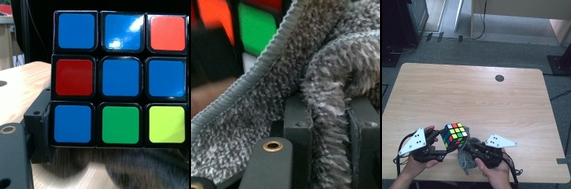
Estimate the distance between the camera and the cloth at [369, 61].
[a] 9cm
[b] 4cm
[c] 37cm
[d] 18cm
[a] 9cm
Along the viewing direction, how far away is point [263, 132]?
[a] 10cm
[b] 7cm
[a] 10cm
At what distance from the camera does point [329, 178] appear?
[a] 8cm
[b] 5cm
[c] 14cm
[a] 8cm
